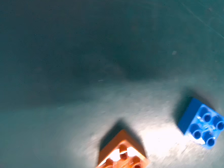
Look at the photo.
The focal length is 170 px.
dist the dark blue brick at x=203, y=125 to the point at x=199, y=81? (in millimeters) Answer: Around 38 millimeters.
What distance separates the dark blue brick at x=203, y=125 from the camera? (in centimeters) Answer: Around 13 centimeters.
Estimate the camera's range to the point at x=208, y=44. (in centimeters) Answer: Around 14 centimeters.
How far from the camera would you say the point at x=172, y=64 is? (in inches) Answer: Around 6 inches.
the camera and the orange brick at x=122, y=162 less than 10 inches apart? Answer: Yes.
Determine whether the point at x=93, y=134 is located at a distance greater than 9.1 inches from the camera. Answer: No.
